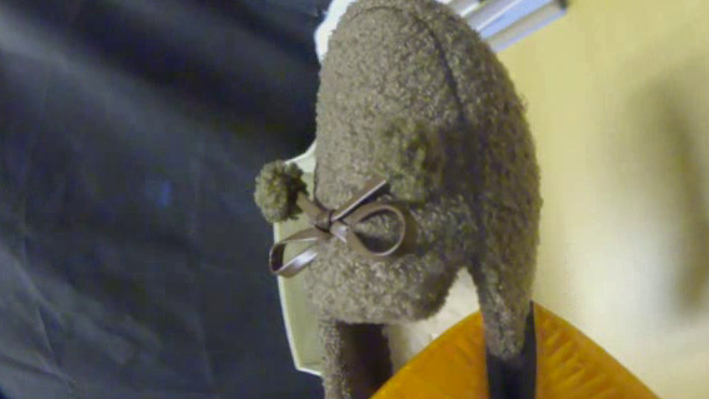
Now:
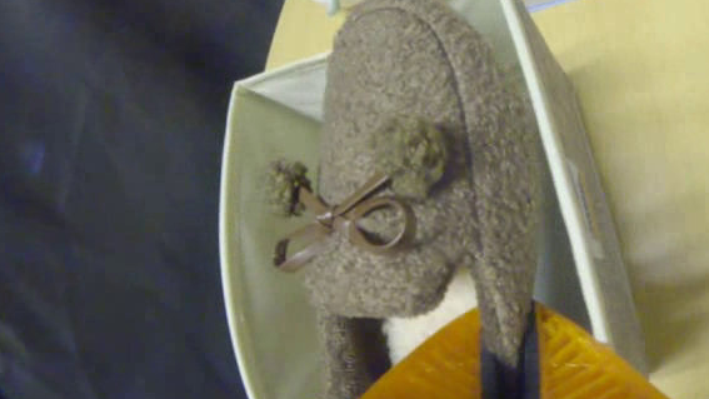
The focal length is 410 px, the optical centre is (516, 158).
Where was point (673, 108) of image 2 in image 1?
[547, 148]
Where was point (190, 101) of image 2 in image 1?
[274, 151]
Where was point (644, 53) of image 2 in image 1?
[532, 101]
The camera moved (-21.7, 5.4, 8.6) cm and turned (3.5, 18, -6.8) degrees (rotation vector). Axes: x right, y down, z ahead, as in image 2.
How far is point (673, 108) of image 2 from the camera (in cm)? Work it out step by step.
In image 1: (547, 148)
Lens distortion: too large to triangulate
Estimated depth ≈ 30.1 cm
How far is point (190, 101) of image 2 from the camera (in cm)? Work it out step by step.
In image 1: (274, 151)
Lens distortion: too large to triangulate
Estimated depth ≈ 50.4 cm
